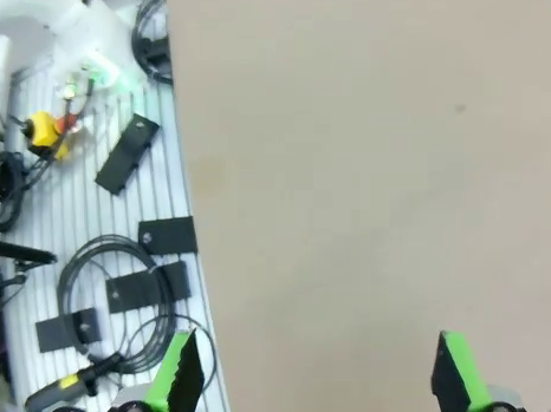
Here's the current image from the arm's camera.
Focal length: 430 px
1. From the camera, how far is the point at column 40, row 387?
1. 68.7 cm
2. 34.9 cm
1
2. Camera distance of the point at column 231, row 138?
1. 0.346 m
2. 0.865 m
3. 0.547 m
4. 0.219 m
3
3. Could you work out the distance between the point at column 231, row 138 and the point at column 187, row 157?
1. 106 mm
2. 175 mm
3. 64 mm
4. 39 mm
3
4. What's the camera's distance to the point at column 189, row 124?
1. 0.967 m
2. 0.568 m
2
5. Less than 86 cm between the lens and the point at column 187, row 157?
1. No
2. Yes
2
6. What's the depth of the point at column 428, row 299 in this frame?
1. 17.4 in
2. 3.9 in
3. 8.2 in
1
